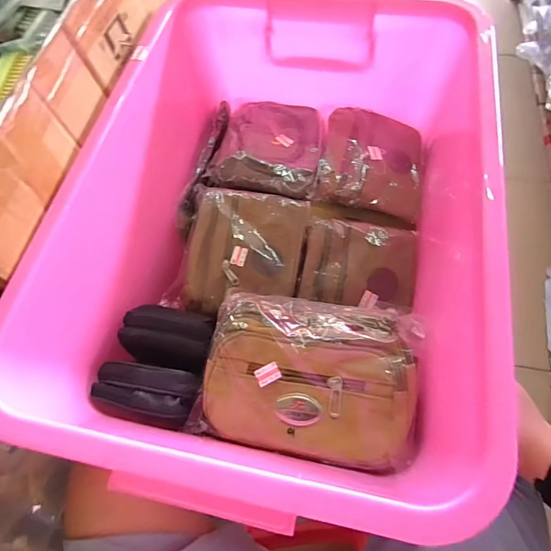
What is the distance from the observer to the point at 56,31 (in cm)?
36.2

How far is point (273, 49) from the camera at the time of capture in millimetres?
533

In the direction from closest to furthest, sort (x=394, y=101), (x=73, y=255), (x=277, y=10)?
(x=73, y=255) < (x=277, y=10) < (x=394, y=101)

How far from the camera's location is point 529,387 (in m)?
1.068

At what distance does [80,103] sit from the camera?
0.407 metres

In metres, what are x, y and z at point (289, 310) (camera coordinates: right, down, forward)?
(0.015, 0.037, 0.438)

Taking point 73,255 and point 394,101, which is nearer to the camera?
point 73,255

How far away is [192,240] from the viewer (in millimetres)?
514

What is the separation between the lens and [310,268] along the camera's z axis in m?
0.498

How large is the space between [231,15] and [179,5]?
0.230 feet

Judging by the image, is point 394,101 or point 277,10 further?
point 394,101

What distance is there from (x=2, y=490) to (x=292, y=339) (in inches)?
29.39

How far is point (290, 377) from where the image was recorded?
16.31 inches

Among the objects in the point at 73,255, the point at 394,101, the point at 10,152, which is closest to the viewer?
the point at 10,152

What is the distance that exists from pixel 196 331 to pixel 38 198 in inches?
7.79

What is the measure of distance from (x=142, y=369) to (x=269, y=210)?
0.790ft

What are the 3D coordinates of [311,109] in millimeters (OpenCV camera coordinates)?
(56, -258, 593)

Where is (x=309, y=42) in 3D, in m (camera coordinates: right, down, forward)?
(0.046, -0.318, 0.516)

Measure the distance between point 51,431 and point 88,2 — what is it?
1.306 ft

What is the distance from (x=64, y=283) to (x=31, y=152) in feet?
0.403

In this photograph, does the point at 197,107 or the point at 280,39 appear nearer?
the point at 280,39

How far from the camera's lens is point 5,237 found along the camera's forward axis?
34.1 centimetres

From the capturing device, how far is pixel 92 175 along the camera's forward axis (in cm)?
39.8
